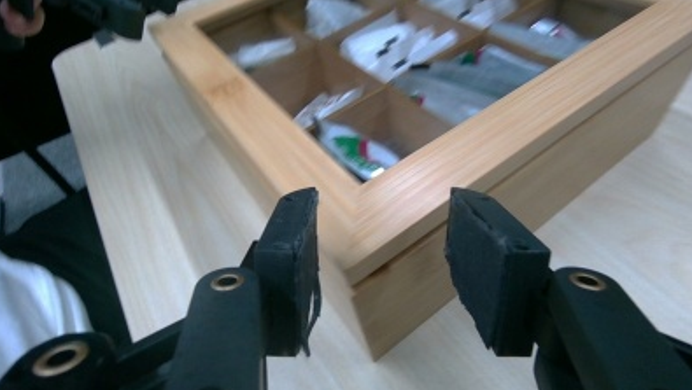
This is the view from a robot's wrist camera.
direct distance the surface at 451,362–the surface at 365,83:
148 mm
dist the surface at 379,382 to the surface at 233,51:
236 mm
extra depth of the surface at 365,83 over the surface at 451,362:
31 mm
farther from viewpoint the surface at 536,191 vs the surface at 521,128:
The surface at 536,191
